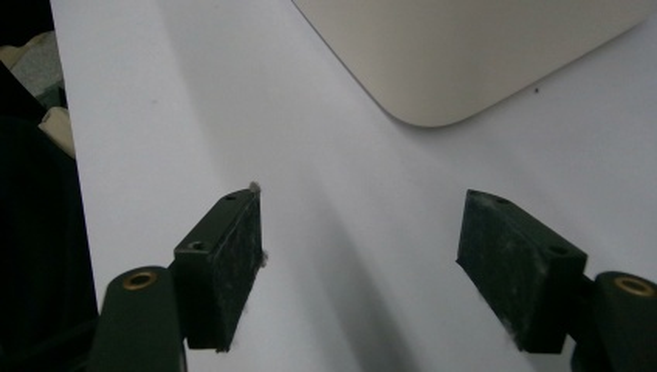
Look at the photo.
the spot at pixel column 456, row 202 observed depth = 16 cm
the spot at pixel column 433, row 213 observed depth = 16 cm
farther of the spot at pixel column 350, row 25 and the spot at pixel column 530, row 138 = The spot at pixel column 350, row 25
